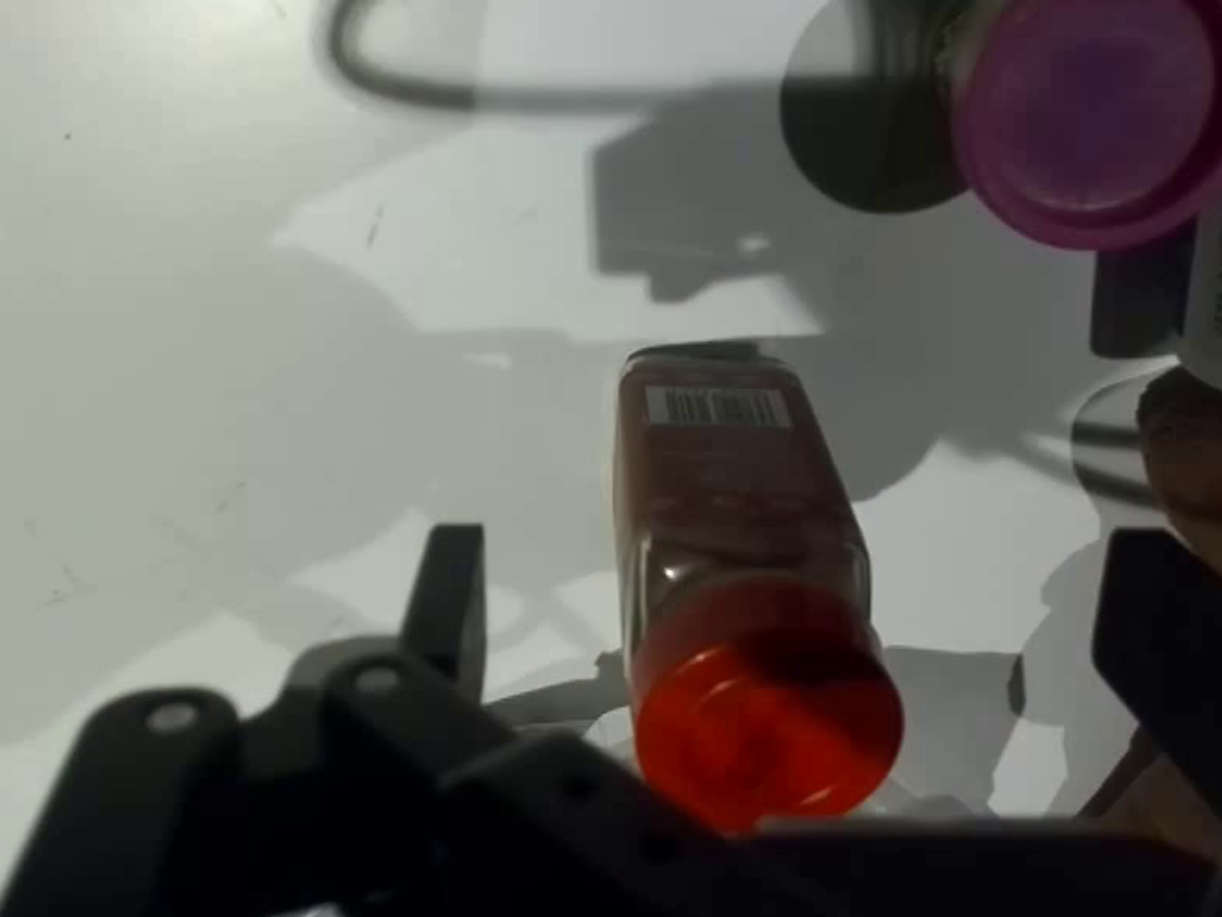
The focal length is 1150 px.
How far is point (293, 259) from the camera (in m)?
0.261
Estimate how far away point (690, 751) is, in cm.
18.4
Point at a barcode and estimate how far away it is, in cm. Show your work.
Location: (676, 406)
Edges: (647, 406), (786, 409)
Size in the image = sqrt((786 - 647)^2 + (409 - 406)^2) = 139 px
True size ≈ 3.0 cm
Depth = focal length * true size / size in the image = 1150 * 3.0 / 139 = 24.8 cm
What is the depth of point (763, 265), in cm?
26.1
